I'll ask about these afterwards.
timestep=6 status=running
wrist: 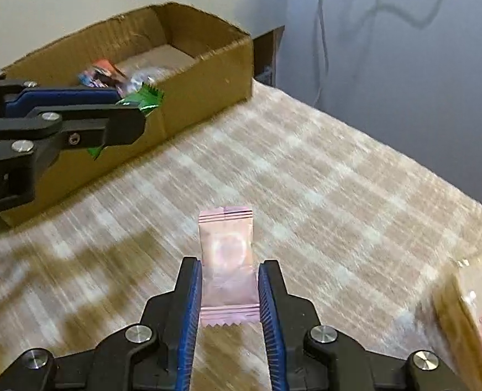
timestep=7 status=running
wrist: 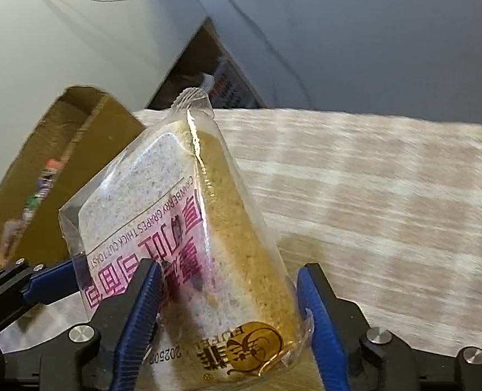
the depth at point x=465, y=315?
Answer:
13.6 centimeters
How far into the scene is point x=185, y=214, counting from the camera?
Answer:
12.1 centimeters
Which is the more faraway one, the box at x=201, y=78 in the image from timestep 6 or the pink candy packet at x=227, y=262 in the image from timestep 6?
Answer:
the box
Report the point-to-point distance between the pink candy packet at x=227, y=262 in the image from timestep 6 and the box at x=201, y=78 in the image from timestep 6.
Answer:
17.8 centimeters
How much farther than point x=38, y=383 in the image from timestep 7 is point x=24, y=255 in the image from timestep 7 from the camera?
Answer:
21.9 centimeters
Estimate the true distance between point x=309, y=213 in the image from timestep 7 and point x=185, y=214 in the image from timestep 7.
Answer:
11.1 centimeters
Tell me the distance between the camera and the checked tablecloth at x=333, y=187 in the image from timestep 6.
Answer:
24.7 centimeters
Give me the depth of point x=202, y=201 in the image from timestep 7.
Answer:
11.9 centimeters
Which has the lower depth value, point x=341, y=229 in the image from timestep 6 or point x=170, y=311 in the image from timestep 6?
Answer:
point x=170, y=311 in the image from timestep 6
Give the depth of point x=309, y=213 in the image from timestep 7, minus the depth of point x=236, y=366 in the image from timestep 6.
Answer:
4.3 centimeters
